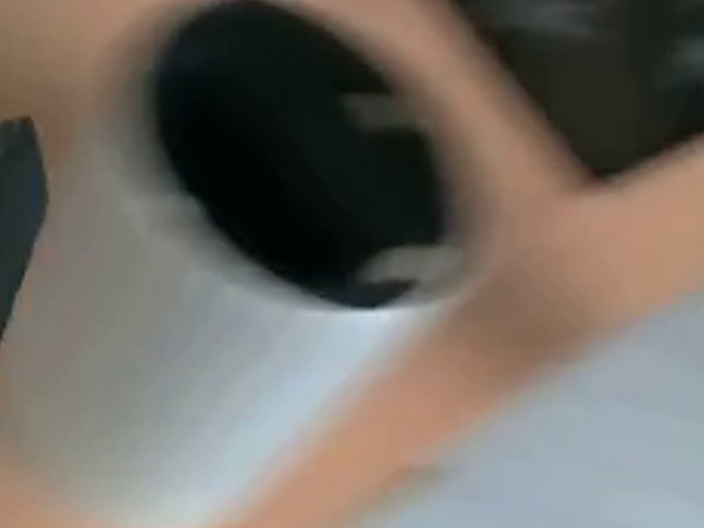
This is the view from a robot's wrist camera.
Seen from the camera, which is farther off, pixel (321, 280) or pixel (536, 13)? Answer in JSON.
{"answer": "pixel (536, 13)"}
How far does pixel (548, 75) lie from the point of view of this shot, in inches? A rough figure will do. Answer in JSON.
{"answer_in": 30}
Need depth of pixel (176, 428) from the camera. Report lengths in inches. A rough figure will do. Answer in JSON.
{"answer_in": 16}
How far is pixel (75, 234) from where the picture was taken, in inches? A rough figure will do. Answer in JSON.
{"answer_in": 13}
